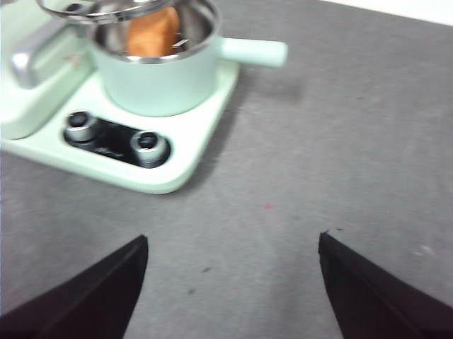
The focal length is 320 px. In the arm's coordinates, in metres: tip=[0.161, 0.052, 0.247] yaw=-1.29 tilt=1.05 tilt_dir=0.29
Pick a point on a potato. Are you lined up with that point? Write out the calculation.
Potato: at (153, 32)
Going straight down, the gripper lands: below the image
Offset right in the image ≈ -0.093 m
Offset up in the image ≈ 0.298 m
Image right, in the arm's axes = (cos(yaw), sin(yaw)) = (cos(-1.29), sin(-1.29)) = (0.277, -0.961)
Image up, in the arm's axes = (-sin(yaw), cos(yaw)) = (0.961, 0.277)
Move = offset right × image right + offset up × image up = -0.093 × (0.277, -0.961) + 0.298 × (0.961, 0.277) = (0.261, 0.172) m
Target = tip + move = (0.161, 0.052) + (0.261, 0.172) = (0.422, 0.224) m
Length of the move = √(0.261² + 0.172²) = 0.313 m
Lined up (within 0.02 m)? 0.313 ≥ 0.02, so no
